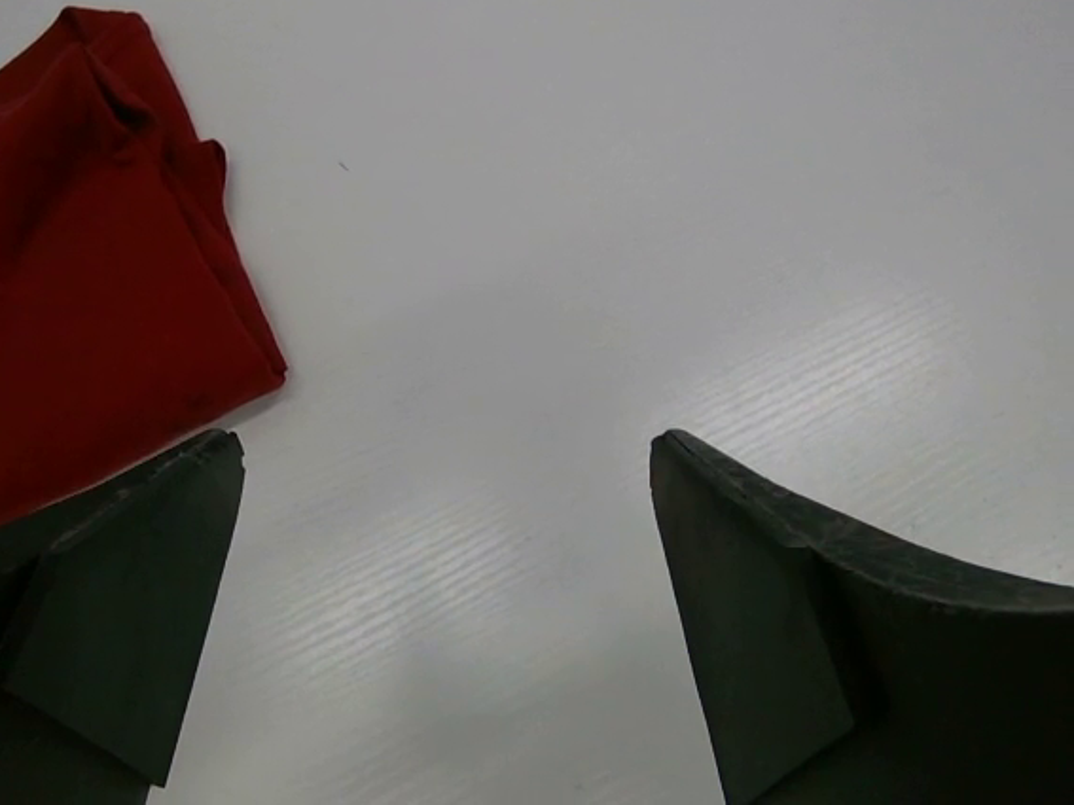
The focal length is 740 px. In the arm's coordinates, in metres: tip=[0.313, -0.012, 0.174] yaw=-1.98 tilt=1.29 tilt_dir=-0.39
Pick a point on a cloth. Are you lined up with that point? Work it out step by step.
Cloth: pixel (61, 313)
Spot straight below the gripper: (487, 556)
Error right in the picture ≈ -0.178 m
Error up in the picture ≈ 0.098 m
Picture right, in the arm's axes = (cos(yaw), sin(yaw)) = (cos(-1.98), sin(-1.98)) = (-0.398, -0.917)
Picture up, in the arm's axes = (-sin(yaw), cos(yaw)) = (0.917, -0.398)
Move = error right × picture right + error up × picture up = -0.178 × (-0.398, -0.917) + 0.098 × (0.917, -0.398) = (0.161, 0.124) m
Goal = tip + move = (0.313, -0.012) + (0.161, 0.124) = (0.474, 0.112) m
Length of the move = √(0.161² + 0.124²) = 0.203 m
Lined up (within 0.02 m)? 0.203 ≥ 0.02, so no
